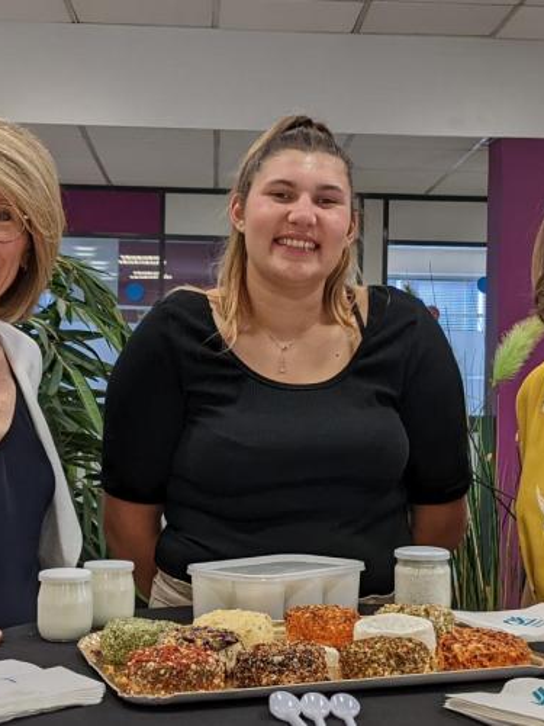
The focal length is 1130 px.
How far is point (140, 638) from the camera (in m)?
1.319
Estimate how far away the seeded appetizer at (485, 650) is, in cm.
130.5
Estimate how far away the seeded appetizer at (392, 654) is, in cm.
123.9
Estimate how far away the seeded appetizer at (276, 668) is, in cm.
121.6
